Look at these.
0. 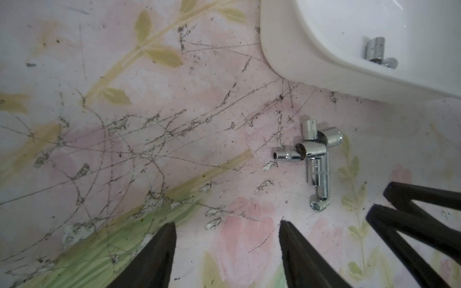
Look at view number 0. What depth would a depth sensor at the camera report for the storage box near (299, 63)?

0.128 m

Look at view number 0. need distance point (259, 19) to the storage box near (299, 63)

0.073 m

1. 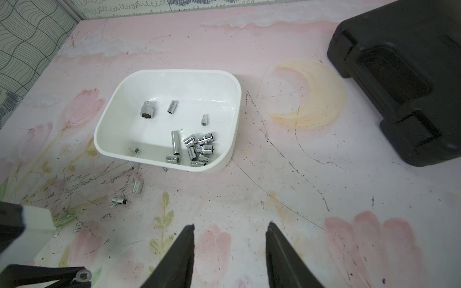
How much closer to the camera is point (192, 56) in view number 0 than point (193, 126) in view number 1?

0.178 m

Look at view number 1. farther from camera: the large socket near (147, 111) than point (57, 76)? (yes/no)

No

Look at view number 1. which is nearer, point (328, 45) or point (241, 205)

Point (241, 205)

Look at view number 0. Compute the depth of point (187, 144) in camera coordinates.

0.138 m

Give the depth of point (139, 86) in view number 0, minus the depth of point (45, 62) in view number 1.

-0.416 m

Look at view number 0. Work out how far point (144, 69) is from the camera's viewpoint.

0.131 m

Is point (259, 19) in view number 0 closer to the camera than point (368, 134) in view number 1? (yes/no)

Yes

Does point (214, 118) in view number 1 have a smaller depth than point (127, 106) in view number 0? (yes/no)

No

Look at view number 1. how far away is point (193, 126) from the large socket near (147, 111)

0.104 m

